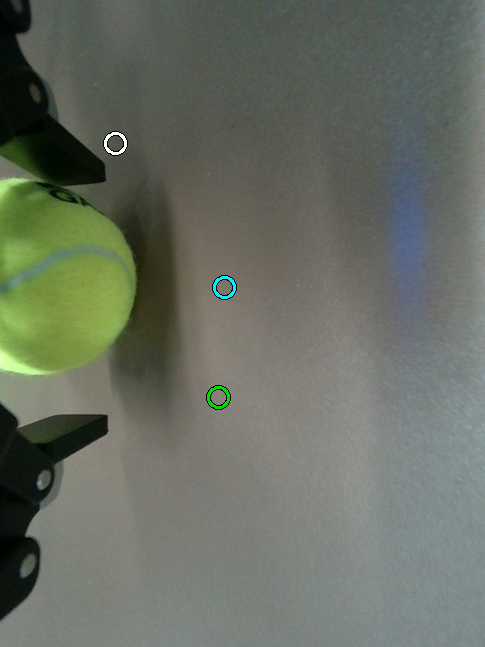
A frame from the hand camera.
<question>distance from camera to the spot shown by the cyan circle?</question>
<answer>about 5.4in</answer>
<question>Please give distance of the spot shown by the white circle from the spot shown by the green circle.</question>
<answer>about 4.3in</answer>
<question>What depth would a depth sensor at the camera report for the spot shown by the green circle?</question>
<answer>about 5.6in</answer>
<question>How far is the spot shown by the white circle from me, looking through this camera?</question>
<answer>about 6.1in</answer>
